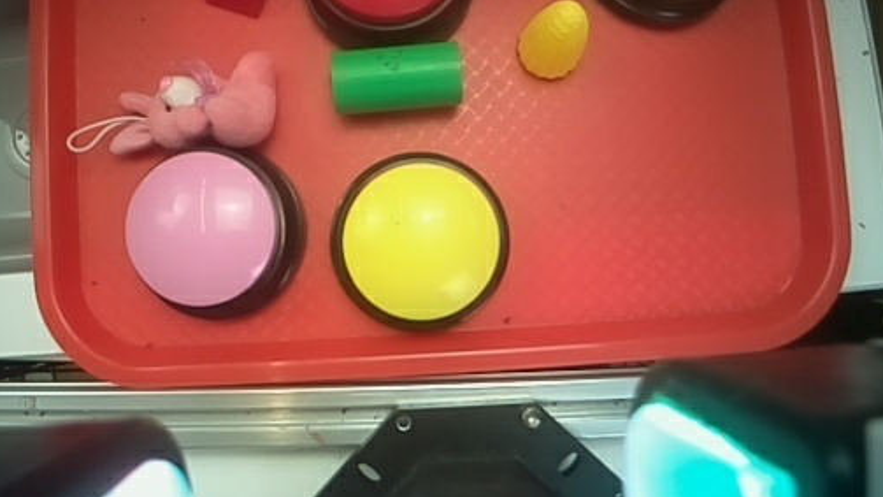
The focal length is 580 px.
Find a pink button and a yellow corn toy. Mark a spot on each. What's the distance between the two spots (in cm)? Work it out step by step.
Pink button: at (206, 227), depth ≈ 25.4 cm
Yellow corn toy: at (555, 37), depth ≈ 26.5 cm
Offset in the image plane ≈ 18.0 cm
Depth offset = 26.5 - 25.4 = 1.1 cm
Total distance = √(offset in the image plane² + depth offset²) = √(18.0² + 1.1²) = 18.0 cm
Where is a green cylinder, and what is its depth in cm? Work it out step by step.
Location: (395, 79)
Edge pixels: (330, 85), (463, 73)
Span in the image = √((463 - 330)² + (85 - 73)²) = 134 px
True span ≈ 6.1 cm
Distance from the camera = focal length × true span / span in the image = 580 × 6.1 / 134 = 26.4 cm
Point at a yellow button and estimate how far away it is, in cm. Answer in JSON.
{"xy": [422, 239], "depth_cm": 25.6}
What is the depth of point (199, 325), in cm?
28.2
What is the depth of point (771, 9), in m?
0.303
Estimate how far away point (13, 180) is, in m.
0.285
